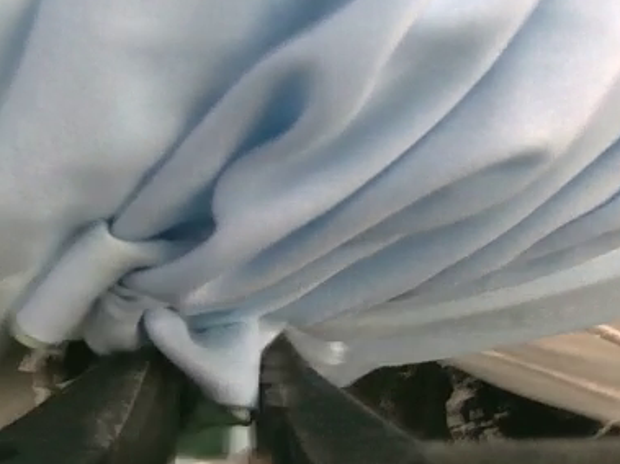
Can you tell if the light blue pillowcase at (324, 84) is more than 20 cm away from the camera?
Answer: no
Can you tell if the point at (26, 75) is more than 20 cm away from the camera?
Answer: no
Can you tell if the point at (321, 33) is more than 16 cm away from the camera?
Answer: no
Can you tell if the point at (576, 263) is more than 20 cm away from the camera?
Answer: no
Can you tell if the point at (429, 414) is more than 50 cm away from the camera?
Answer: no
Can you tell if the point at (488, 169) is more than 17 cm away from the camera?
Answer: no
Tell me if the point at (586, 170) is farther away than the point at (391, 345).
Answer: no
